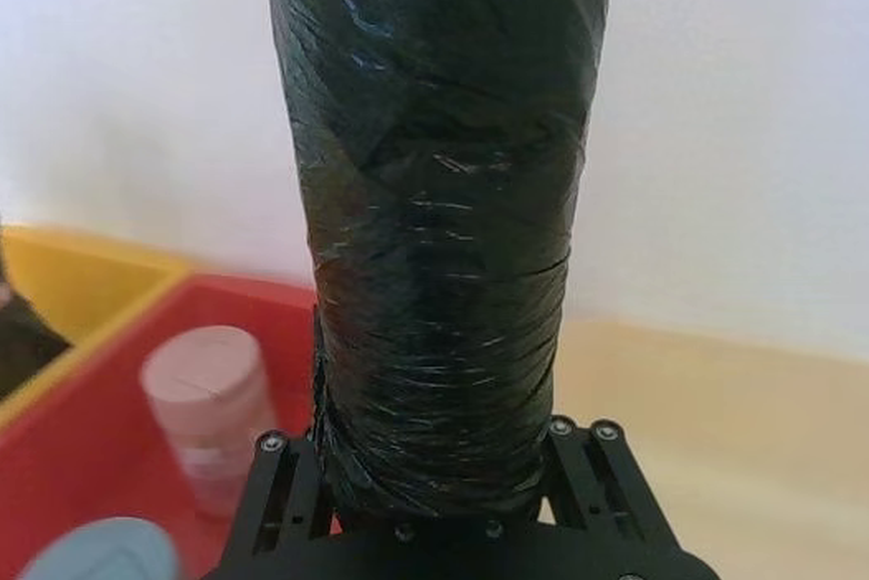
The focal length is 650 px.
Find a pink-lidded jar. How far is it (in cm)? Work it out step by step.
Position in the image: (205, 375)
Edge pixels: (169, 442), (269, 394)
Apparent span = √((269 − 169)² + (442 − 394)²) = 111 px
Real span ≈ 4.5 cm
Distance from the camera = focal length × real span ÷ apparent span = 650 × 4.5 ÷ 111 = 26.4 cm
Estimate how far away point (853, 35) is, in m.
0.205
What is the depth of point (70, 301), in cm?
42.5
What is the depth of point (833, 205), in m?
0.235
